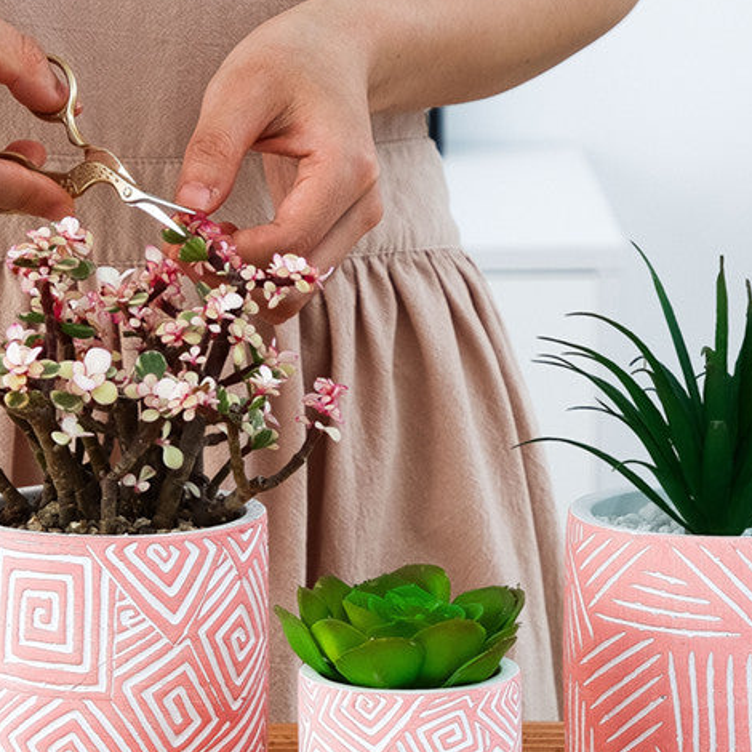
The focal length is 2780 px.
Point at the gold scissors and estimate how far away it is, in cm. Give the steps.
Location: (96, 164)
Opposite edges: (39, 112), (184, 239)
Span in the image = sqrt((184 - 39)**2 + (239 - 112)**2) = 193 px
Actual span ~ 7.8 cm
Distance from the camera = focal length * actual span / span in the image = 2780 * 7.8 / 193 = 112.4 cm
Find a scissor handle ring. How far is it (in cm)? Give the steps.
Location: (68, 106)
Opposite edges: (56, 55), (77, 148)
Span in the image = sqrt((77 - 56)**2 + (148 - 55)**2) = 95 px
Actual span ~ 3.9 cm
Distance from the camera = focal length * actual span / span in the image = 2780 * 3.9 / 95 = 114.1 cm
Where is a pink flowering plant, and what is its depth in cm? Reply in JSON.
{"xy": [119, 381], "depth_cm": 104.6}
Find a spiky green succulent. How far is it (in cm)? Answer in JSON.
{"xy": [720, 413], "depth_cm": 107.8}
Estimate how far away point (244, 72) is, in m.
1.15
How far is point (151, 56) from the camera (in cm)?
126.8
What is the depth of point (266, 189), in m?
1.30
